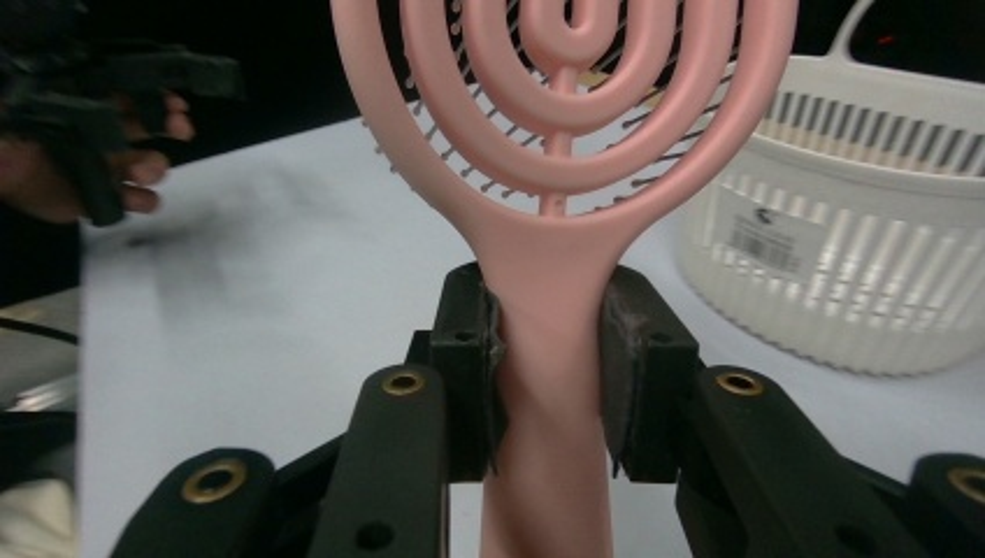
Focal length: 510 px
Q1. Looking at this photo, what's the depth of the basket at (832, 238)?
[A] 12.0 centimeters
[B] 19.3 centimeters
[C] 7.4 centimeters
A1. B

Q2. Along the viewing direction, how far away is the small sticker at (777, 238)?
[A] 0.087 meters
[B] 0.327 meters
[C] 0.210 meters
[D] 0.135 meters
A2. C

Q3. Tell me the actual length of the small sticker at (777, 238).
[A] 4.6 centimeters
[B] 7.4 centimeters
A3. A

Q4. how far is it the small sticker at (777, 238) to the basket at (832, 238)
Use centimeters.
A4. 2.1 centimeters.

